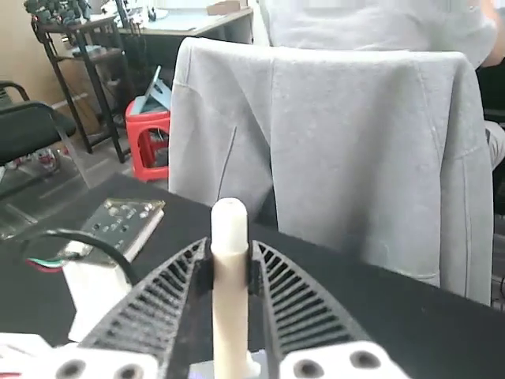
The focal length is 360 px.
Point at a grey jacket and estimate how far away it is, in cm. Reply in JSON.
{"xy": [355, 142], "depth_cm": 51.6}
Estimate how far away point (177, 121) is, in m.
0.67
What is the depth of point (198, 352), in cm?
38.3
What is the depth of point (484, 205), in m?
0.51
